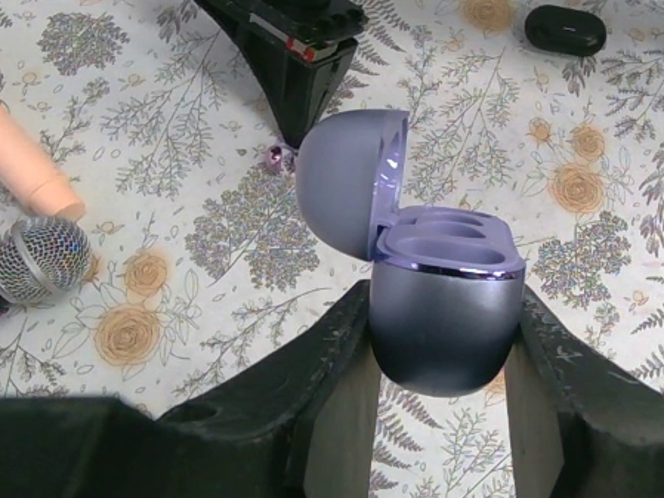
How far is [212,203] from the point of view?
46.4 centimetres

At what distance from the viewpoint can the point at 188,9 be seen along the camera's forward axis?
1.698 ft

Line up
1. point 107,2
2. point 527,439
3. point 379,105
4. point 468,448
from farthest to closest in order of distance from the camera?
point 107,2 → point 379,105 → point 468,448 → point 527,439

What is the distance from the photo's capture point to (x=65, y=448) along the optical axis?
37 millimetres

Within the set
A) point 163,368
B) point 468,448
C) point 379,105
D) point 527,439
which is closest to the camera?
point 527,439

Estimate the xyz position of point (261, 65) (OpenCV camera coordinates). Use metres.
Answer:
(-0.046, -0.123, 0.436)

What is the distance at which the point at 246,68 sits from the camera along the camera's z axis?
49.9 centimetres

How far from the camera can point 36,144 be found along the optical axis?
18.28 inches

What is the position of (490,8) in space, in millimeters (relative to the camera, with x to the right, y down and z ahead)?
(131, -202, 509)

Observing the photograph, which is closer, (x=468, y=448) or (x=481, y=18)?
(x=468, y=448)

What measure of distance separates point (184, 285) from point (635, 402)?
0.396 meters

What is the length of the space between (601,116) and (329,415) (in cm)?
46.4

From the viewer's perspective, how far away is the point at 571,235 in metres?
0.443

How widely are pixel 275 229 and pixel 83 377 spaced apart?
148mm

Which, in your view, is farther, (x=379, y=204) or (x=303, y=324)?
(x=303, y=324)

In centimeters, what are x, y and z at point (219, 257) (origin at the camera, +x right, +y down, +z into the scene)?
(-7.3, 0.5, 45.1)

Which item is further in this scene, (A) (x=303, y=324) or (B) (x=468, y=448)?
(A) (x=303, y=324)

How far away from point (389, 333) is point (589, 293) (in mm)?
364

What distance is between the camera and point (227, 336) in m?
0.435

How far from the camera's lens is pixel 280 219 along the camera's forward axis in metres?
0.458

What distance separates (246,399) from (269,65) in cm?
37.7

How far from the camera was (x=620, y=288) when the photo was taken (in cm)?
42.9

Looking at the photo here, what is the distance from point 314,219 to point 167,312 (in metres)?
0.348
